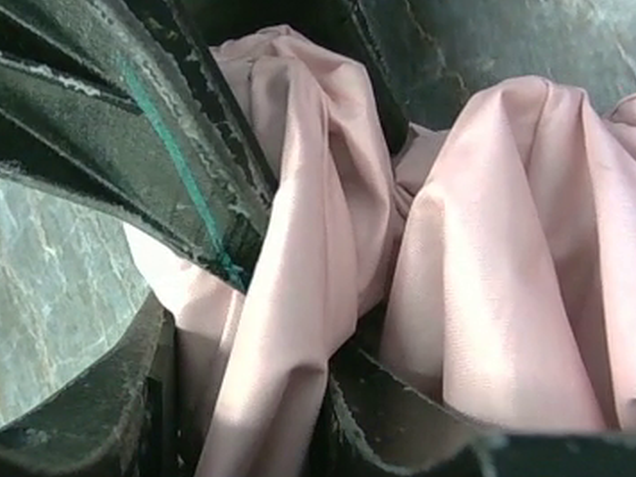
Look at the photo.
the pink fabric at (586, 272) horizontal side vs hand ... right
